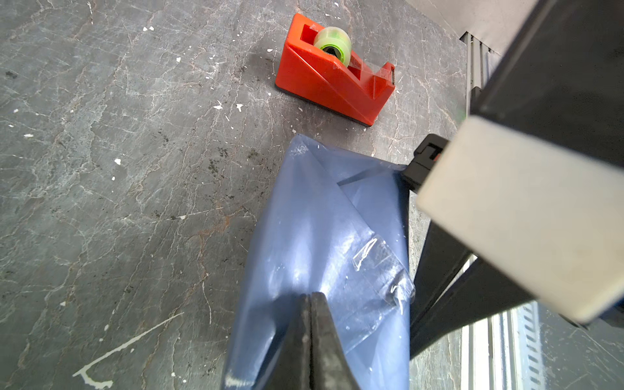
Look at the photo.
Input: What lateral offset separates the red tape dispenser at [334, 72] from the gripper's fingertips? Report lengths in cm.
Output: Right: 2.8 cm.
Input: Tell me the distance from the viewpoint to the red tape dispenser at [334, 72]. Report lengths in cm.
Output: 26.6 cm.
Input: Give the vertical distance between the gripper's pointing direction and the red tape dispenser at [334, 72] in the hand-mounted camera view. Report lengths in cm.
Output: Up: 8.4 cm.
